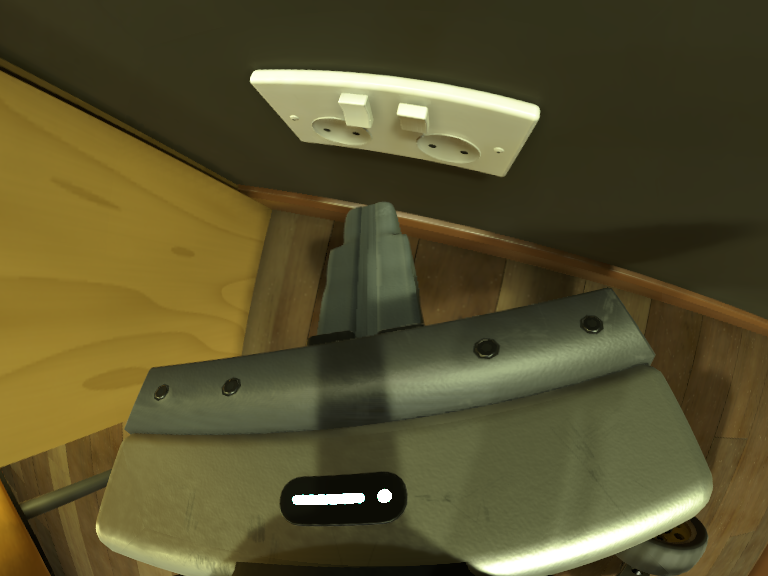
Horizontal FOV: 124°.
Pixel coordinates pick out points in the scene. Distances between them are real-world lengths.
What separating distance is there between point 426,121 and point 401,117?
12mm

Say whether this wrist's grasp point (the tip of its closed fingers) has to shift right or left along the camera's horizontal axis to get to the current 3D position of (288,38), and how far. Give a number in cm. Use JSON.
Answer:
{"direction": "left", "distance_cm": 3.8}

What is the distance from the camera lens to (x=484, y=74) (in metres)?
0.13

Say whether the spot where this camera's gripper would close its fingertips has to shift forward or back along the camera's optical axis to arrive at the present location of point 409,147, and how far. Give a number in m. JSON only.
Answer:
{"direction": "forward", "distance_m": 0.059}

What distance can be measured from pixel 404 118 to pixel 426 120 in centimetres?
1.1

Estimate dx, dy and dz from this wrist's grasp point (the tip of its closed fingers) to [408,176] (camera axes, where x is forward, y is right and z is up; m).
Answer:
(0.146, 0.025, 0.069)

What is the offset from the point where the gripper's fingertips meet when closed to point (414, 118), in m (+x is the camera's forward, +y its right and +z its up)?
(0.001, 0.018, 0.052)

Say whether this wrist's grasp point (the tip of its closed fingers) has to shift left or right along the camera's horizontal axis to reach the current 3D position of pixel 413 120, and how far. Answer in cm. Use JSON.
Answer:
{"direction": "right", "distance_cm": 1.8}

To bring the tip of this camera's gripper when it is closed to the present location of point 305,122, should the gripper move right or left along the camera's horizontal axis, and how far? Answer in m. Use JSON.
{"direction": "left", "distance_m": 0.045}

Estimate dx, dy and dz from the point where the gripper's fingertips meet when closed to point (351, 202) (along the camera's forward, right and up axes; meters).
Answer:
(0.308, -0.039, 0.086)

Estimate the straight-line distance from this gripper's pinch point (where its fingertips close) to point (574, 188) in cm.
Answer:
15.8

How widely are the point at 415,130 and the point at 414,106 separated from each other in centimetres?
2.0

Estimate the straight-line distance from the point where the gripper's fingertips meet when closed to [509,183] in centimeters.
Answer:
14.9

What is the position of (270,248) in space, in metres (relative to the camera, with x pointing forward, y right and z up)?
(0.578, -0.193, 0.067)

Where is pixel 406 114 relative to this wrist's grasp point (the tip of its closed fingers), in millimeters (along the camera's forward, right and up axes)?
(0, 14, 53)

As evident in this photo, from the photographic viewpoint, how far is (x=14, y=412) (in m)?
0.16

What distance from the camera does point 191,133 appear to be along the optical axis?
273 mm

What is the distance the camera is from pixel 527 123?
0.14 meters

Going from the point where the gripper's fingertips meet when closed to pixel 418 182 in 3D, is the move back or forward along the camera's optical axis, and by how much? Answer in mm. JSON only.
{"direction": "forward", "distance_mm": 157}

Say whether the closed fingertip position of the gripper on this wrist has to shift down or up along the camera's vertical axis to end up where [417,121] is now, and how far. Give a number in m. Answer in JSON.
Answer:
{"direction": "up", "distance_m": 0.053}
